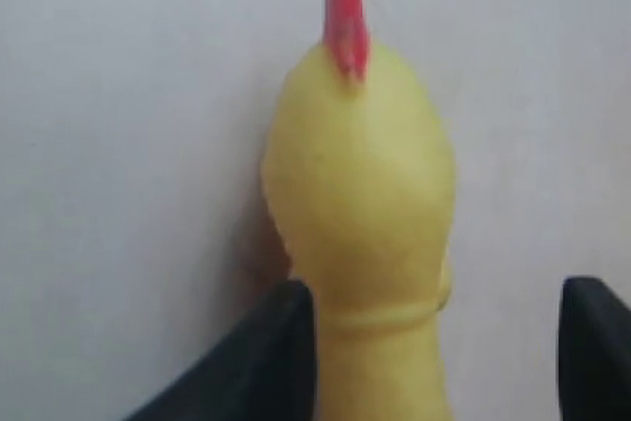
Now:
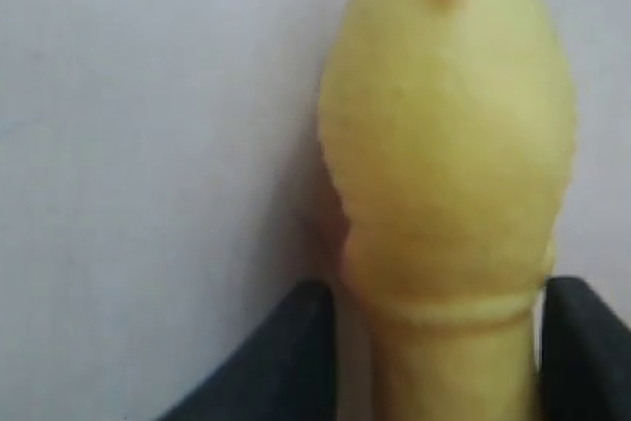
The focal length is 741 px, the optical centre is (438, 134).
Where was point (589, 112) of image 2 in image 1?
[484, 169]
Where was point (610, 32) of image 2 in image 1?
[499, 104]
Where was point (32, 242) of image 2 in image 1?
[28, 290]
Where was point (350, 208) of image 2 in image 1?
[288, 246]
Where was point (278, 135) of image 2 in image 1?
[227, 197]
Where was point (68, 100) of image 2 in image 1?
[57, 175]
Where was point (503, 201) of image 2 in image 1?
[400, 231]
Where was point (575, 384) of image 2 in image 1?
on the gripper
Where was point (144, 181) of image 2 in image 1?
[118, 239]
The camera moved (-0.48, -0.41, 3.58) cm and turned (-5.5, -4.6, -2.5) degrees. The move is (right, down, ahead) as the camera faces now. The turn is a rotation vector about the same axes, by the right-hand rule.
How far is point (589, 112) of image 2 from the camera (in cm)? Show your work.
In image 1: (484, 169)
Lens distortion: small
With the camera's turn undone = (484, 169) rotated by (5.5, 4.6, 2.5) degrees = (544, 101)
Parallax in x = 544 - 589 = -45 px
Pixels from centre = 544 - 438 = 106 px
Depth = (focal length * move right - pixels from centre * move ahead) / parallax = (741 * (-0.48) - 106 * 3.58) / (-45) = (-355.68 - 379.48) / (-45) = -735.16 / (-45) = 16.3 cm
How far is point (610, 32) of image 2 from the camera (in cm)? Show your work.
In image 1: (499, 104)
Lens distortion: small
With the camera's turn undone = (499, 104) rotated by (5.5, 4.6, 2.5) degrees = (563, 36)
Parallax in x = 563 - 610 = -47 px
Pixels from centre = 563 - 438 = 125 px
Depth = (focal length * move right - pixels from centre * move ahead) / parallax = (741 * (-0.48) - 125 * 3.58) / (-47) = (-355.68 - 447.5) / (-47) = -803.18 / (-47) = 17.1 cm
